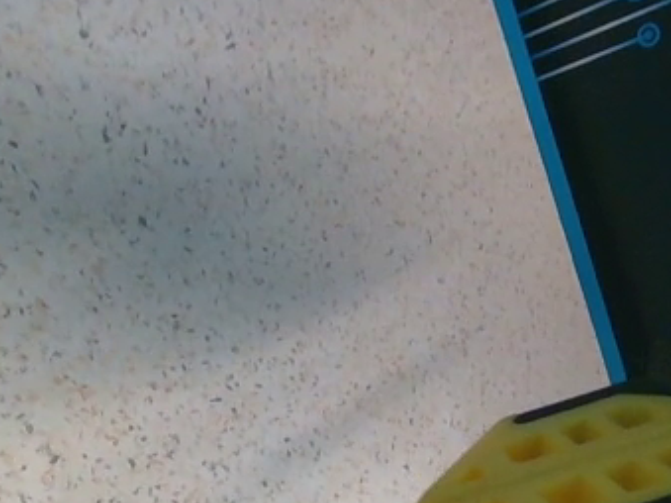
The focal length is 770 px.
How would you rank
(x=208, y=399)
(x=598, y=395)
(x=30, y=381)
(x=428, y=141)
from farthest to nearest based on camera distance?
(x=428, y=141) > (x=208, y=399) > (x=30, y=381) > (x=598, y=395)

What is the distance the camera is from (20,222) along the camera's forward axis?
24.5cm

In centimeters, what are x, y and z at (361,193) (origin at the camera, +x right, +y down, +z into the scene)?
(1.4, -2.9, 38.9)

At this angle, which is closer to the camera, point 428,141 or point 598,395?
point 598,395

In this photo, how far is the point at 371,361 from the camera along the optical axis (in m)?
0.360

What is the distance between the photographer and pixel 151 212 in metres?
0.284

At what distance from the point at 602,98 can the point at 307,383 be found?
0.419 metres

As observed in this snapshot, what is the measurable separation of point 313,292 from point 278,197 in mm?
44

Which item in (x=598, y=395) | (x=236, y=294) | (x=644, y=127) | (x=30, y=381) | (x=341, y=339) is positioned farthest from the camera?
(x=644, y=127)

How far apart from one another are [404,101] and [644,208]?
0.278 m

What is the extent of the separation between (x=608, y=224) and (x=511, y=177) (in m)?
0.147

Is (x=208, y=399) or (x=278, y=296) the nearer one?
(x=208, y=399)

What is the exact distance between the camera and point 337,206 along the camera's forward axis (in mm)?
371

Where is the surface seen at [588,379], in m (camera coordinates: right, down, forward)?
(0.191, 0.096, 0.559)

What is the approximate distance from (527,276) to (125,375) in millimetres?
329

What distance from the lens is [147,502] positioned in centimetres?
25.0

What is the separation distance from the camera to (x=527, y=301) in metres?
0.508

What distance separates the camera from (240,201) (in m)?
0.321

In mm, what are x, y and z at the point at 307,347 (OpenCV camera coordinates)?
(-11, 41, 329)

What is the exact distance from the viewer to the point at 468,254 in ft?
1.509

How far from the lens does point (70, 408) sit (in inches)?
9.44

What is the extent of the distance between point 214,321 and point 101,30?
0.111 meters

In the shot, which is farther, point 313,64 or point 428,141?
point 428,141
